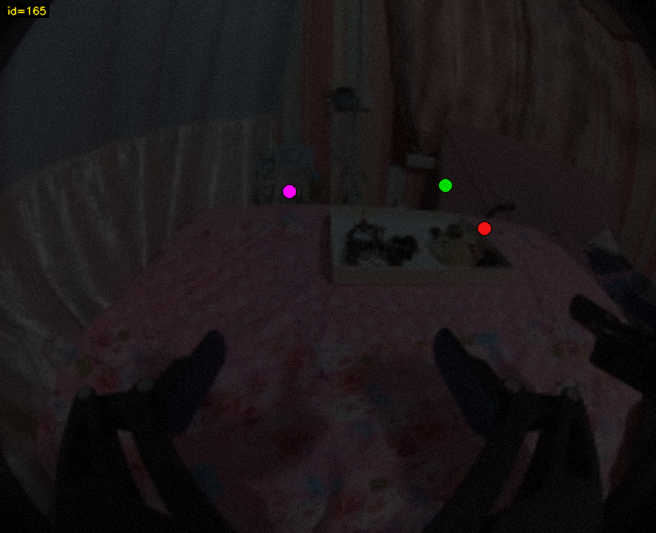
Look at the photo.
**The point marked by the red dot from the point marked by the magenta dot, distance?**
about 63.6 centimetres

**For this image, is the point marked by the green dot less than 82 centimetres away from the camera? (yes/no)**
no

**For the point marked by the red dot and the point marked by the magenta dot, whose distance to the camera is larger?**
the point marked by the magenta dot

